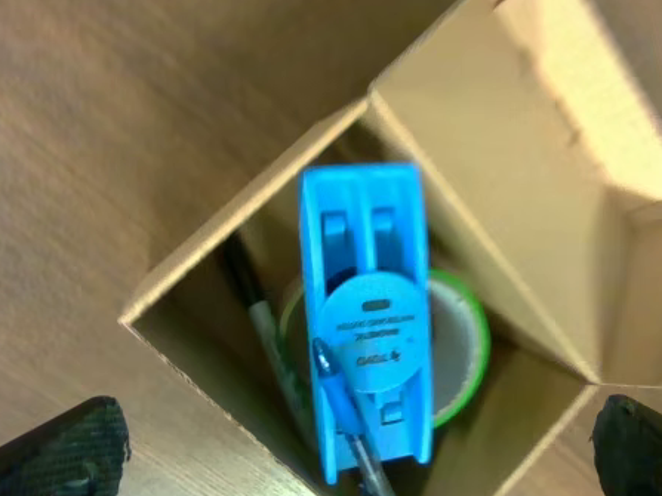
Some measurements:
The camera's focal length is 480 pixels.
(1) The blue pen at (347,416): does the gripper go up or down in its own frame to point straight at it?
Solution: down
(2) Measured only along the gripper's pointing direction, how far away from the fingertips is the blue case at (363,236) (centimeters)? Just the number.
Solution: 11.7
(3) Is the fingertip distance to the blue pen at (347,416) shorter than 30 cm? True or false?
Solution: true
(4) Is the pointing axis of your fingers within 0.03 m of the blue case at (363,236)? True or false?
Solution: true
